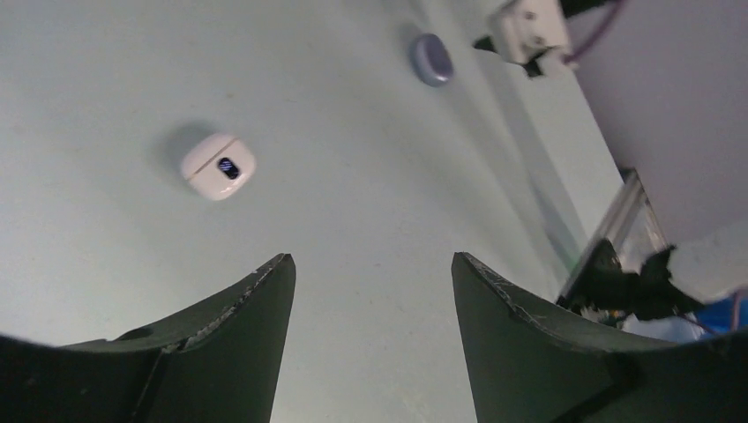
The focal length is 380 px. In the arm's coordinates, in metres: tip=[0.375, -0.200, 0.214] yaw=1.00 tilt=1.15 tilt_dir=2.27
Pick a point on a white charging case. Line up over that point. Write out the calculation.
White charging case: at (219, 165)
Where the gripper would land: (242, 273)
Error right in the picture ≈ -0.030 m
Error up in the picture ≈ 0.083 m
Picture right, in the arm's axes = (cos(yaw), sin(yaw)) = (cos(1.00), sin(1.00)) = (0.540, 0.841)
Picture up, in the arm's axes = (-sin(yaw), cos(yaw)) = (-0.841, 0.540)
Move = error right · picture right + error up · picture up = -0.030 · (0.540, 0.841) + 0.083 · (-0.841, 0.540) = (-0.086, 0.020) m
Target = tip + move = (0.375, -0.200) + (-0.086, 0.020) = (0.289, -0.180) m
Distance to move = √((-0.086)² + 0.020²) = 0.088 m
Lined up before the move (within 0.02 m)? 0.088 ≥ 0.02, so no
